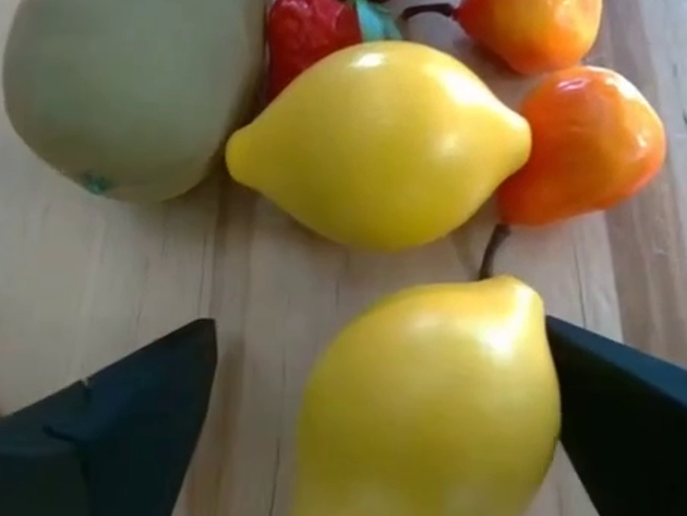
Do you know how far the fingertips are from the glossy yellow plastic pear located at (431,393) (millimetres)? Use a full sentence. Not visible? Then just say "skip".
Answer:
The straight-line distance between the gripper tips and the glossy yellow plastic pear located at (431,393) is 40 mm.
